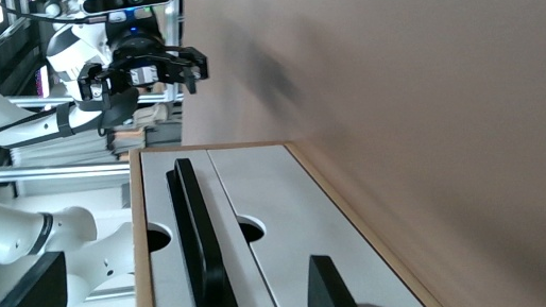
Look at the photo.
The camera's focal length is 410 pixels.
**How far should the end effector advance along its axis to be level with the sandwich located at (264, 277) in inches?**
no sandwich visible

**Find a handle. Give the pixel, then the depth in inches.**
(201, 244), 10.9 in

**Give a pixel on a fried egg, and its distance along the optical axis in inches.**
no fried egg visible

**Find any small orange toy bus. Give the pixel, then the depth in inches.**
no small orange toy bus in view

